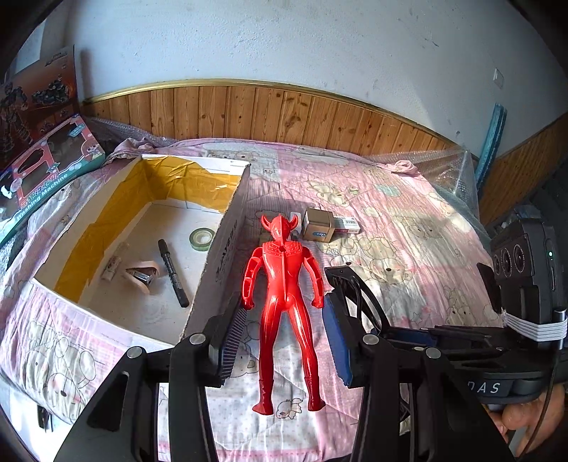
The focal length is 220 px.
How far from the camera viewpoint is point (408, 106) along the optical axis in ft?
2.036

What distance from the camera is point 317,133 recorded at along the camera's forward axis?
27.62 inches

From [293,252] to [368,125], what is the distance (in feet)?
2.525

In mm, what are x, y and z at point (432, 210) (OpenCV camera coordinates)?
(514, -107, 624)

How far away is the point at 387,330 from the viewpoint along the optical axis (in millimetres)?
157

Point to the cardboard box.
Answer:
(227, 249)

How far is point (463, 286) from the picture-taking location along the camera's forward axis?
389 mm

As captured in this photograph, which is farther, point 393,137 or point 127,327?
point 393,137

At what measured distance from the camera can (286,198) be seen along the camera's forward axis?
50.4cm

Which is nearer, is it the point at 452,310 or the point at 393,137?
the point at 452,310

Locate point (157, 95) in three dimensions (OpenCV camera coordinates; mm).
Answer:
(-424, -489, 518)

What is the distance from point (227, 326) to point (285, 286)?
39mm

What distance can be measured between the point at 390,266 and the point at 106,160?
802 millimetres

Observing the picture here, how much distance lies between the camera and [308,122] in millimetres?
669

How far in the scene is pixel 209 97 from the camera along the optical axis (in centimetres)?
56.8

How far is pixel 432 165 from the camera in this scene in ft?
2.578

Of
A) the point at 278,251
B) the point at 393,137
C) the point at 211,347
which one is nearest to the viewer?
the point at 211,347

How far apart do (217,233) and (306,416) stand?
237 millimetres
